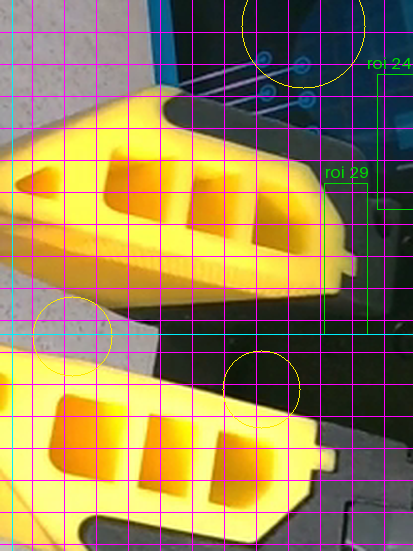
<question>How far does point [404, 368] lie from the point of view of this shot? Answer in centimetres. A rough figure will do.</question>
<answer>About 13 centimetres.</answer>
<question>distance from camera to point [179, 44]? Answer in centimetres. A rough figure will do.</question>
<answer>About 84 centimetres.</answer>
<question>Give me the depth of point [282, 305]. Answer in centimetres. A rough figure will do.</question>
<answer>About 14 centimetres.</answer>
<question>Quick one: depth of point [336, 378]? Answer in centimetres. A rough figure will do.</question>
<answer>About 14 centimetres.</answer>
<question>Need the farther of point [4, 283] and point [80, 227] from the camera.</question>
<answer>Point [4, 283].</answer>
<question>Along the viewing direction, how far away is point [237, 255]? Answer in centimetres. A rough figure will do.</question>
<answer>About 12 centimetres.</answer>
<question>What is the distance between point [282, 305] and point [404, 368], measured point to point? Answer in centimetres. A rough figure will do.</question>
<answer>About 2 centimetres.</answer>
